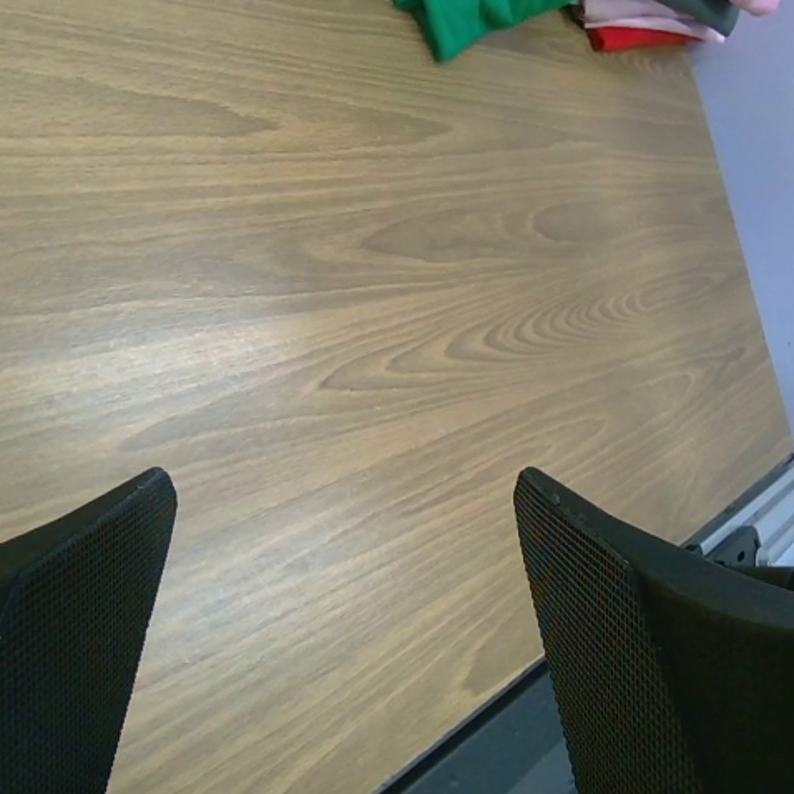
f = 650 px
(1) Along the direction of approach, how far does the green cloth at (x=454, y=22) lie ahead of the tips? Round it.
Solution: I'd say 0.36 meters.
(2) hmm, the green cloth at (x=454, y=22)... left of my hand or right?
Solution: Right, as far as I can tell.
